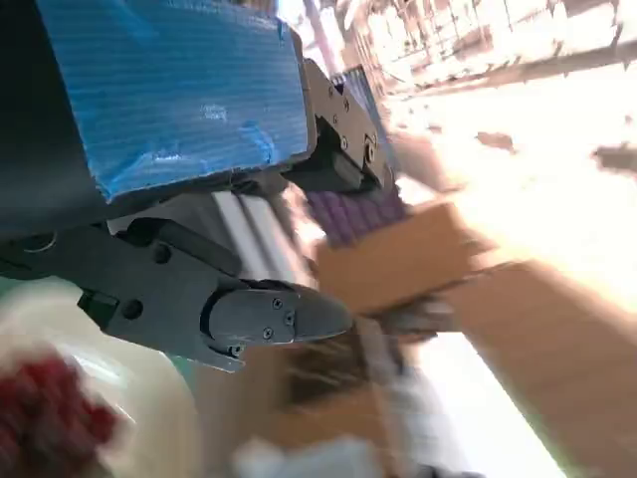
Q: Could you estimate how far the spot at 82,448 is from the camera? Tell me briefly.
A: Somewhere near 27.4 cm.
Q: The spot at 144,438 is how far from the grapes near 50,419? Tell me briefly.
A: Around 13.2 cm.
Q: Say the depth of the grapes near 50,419. Tell me briefly.
A: Close to 26.9 cm.
Q: Next, the distance between the plate near 108,368 and the spot at 191,403. Tell me briefly.
A: Around 8.9 cm.
